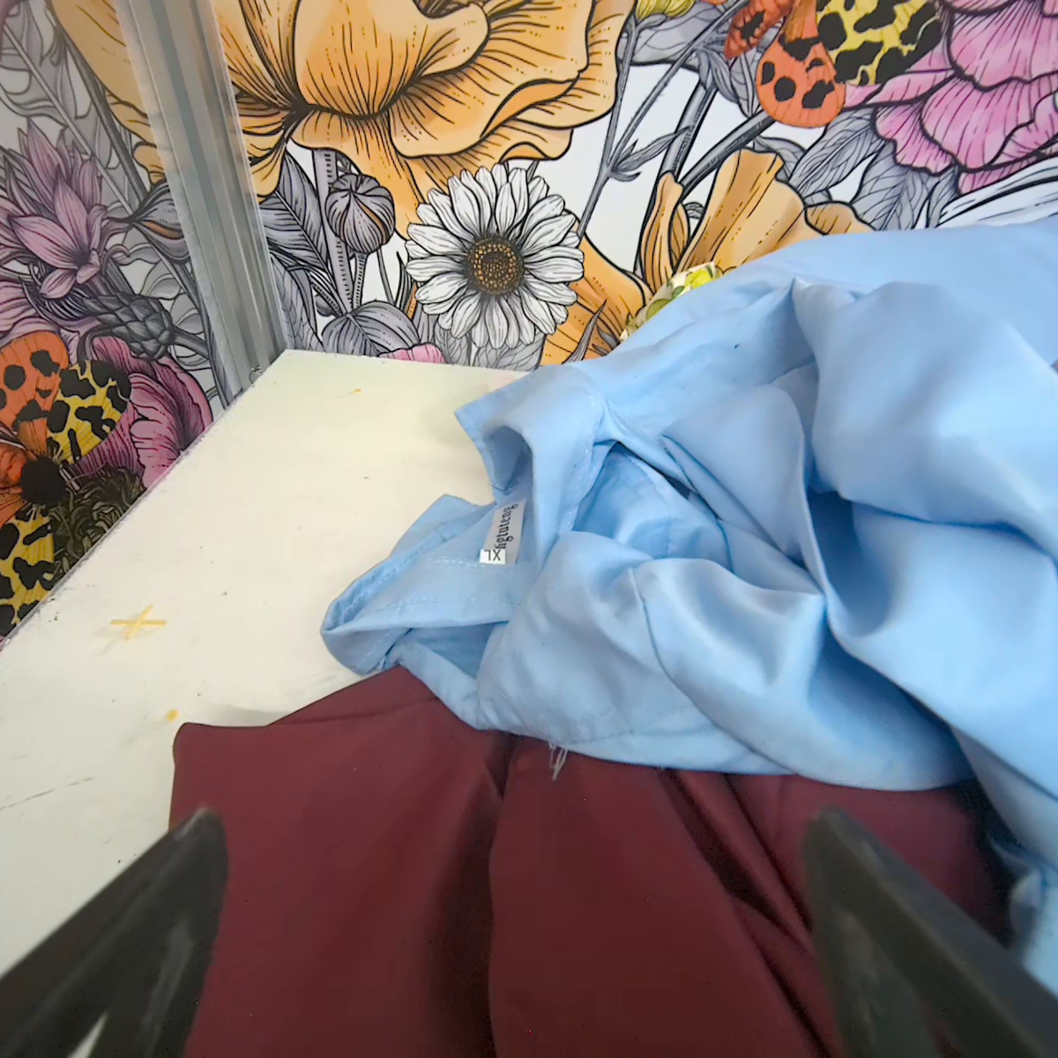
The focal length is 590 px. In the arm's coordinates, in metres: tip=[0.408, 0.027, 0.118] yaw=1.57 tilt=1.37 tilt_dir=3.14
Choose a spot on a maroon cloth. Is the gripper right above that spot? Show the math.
Maroon cloth: at (476, 901)
Going straight down, the gripper lands at: (509, 1002)
Error right in the picture ≈ -0.009 m
Error up in the picture ≈ 0.024 m
Picture right, in the arm's axes = (cos(yaw), sin(yaw)) = (cos(1.57), sin(1.57)) = (0.001, 1.000)
Picture up, in the arm's axes = (-sin(yaw), cos(yaw)) = (-1.000, 0.001)
Move = error right × picture right + error up × picture up = -0.009 × (0.001, 1.000) + 0.024 × (-1.000, 0.001) = (-0.024, -0.009) m
Target = tip + move = (0.408, 0.027) + (-0.024, -0.009) = (0.384, 0.018) m
Length of the move = √((-0.024)² + (-0.009)²) = 0.026 m
Lined up (within 0.02 m)? 0.026 ≥ 0.02, so no
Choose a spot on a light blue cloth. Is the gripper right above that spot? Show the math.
Light blue cloth: at (864, 570)
Going straight down, the gripper lands at: (509, 1002)
Error right in the picture ≈ 0.084 m
Error up in the picture ≈ 0.058 m
Picture right, in the arm's axes = (cos(yaw), sin(yaw)) = (cos(1.57), sin(1.57)) = (0.001, 1.000)
Picture up, in the arm's axes = (-sin(yaw), cos(yaw)) = (-1.000, 0.001)
Move = error right × picture right + error up × picture up = 0.084 × (0.001, 1.000) + 0.058 × (-1.000, 0.001) = (-0.058, 0.084) m
Target = tip + move = (0.408, 0.027) + (-0.058, 0.084) = (0.350, 0.111) m
Length of the move = √((-0.058)² + 0.084²) = 0.102 m
Lined up (within 0.02 m)? 0.102 ≥ 0.02, so no
